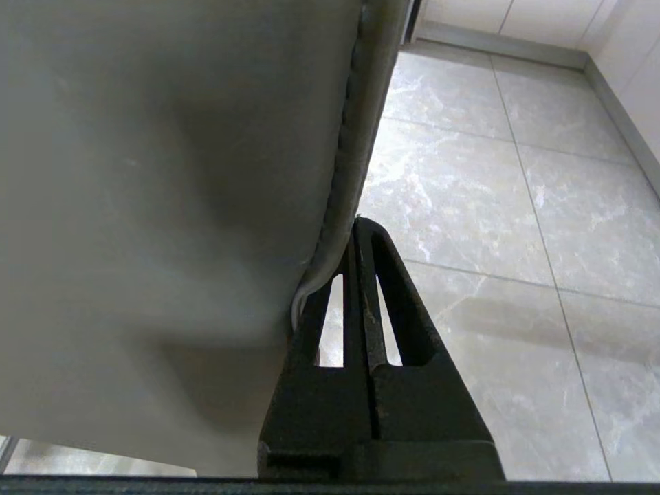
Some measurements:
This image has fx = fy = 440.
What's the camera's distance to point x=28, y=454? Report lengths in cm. Around 65.2 centimeters
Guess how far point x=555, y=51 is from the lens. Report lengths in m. Around 1.866 meters
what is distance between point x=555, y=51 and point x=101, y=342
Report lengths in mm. Around 2178 millimeters
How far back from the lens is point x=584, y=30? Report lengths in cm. Around 178.4 centimeters
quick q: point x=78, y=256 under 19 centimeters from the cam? Yes
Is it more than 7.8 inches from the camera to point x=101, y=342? No
